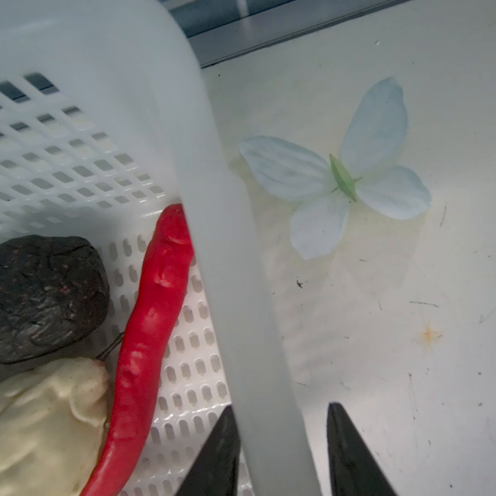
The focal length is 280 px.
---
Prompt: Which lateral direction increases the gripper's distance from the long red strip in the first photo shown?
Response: right

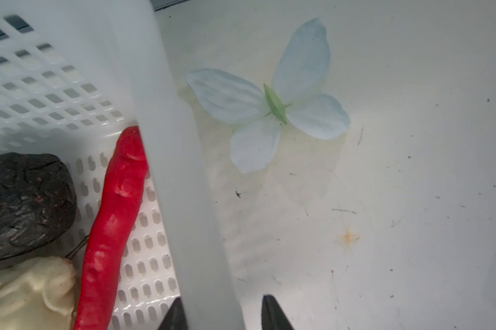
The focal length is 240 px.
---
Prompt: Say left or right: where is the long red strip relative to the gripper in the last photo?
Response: left

